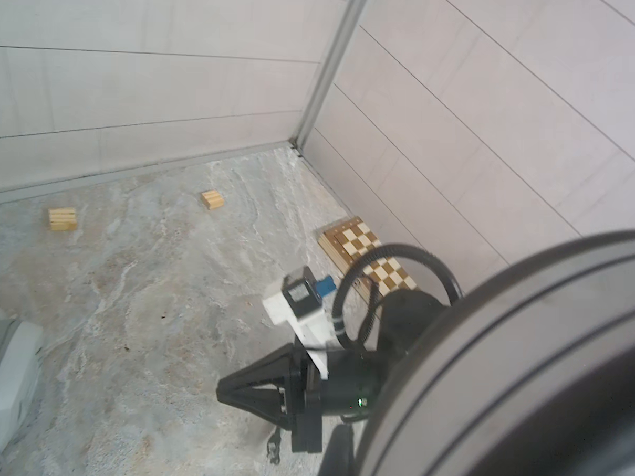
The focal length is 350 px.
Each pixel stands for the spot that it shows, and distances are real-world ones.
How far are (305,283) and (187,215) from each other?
42.2cm

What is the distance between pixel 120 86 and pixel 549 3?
68.5cm

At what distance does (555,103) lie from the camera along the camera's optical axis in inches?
21.89

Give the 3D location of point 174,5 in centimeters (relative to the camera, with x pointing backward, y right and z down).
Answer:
(-54.2, -20.6, -31.8)

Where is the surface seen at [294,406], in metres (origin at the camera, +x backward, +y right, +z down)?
(-0.333, -0.019, 0.147)

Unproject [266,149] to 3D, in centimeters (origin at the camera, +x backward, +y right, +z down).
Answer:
(-86.8, -11.9, -19.7)

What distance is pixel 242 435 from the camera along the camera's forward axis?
0.480 metres

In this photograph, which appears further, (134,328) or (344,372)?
(134,328)

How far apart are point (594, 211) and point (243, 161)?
698 millimetres

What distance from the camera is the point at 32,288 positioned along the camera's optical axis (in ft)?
1.638

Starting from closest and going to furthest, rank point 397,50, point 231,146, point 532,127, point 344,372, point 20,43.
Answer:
point 344,372, point 20,43, point 532,127, point 397,50, point 231,146

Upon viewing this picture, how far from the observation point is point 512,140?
0.618 m

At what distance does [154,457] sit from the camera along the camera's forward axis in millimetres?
435

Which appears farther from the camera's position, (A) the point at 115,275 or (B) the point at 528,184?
(B) the point at 528,184

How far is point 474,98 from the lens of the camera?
644 millimetres

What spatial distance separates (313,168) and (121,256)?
0.540 metres

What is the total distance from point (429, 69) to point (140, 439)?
729 mm

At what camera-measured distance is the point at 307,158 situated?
98.1 centimetres

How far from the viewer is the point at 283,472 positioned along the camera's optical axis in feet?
1.545

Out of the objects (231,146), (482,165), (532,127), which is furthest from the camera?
(231,146)

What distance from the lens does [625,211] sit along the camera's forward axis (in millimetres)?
531

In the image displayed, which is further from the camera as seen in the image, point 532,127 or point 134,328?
point 532,127

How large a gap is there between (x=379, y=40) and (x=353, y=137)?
208 mm
